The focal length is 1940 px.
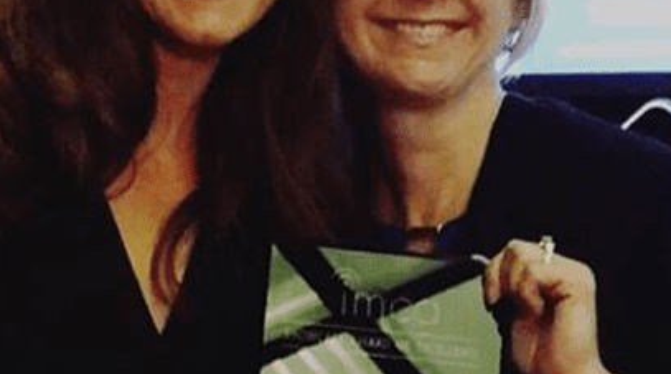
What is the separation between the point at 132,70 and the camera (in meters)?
1.44

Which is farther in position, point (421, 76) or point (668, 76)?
point (668, 76)

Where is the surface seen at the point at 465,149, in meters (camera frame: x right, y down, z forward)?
(0.10, -0.03, 1.53)

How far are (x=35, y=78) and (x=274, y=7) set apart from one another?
0.20 m

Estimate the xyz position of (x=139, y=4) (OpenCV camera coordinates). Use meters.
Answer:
(-0.15, -0.14, 1.44)

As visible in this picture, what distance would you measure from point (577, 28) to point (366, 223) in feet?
17.2

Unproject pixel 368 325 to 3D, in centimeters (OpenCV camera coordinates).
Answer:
(2, 10, 136)

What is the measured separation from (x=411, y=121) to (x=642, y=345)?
26 cm

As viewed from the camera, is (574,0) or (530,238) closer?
(530,238)

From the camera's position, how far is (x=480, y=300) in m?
1.35

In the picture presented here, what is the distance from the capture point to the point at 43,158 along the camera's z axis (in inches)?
55.0

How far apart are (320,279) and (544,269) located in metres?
0.16

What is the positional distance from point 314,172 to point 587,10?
5.25 m

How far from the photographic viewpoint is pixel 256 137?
1.48 metres

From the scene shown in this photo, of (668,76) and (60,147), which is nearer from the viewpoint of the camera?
(60,147)

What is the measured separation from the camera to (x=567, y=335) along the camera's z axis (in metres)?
1.35

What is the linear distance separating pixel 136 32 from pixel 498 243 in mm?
317

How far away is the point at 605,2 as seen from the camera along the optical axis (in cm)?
658

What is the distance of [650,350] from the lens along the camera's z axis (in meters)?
1.44

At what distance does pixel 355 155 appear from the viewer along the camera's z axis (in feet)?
5.15

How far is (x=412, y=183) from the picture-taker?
154 cm
